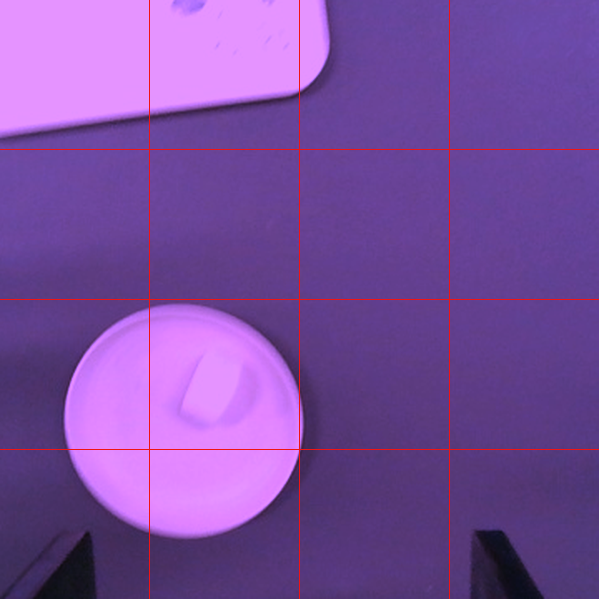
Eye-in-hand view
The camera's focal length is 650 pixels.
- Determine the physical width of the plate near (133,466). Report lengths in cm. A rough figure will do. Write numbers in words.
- twenty centimetres
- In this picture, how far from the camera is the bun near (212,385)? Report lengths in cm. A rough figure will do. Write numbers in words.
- fifty-one centimetres
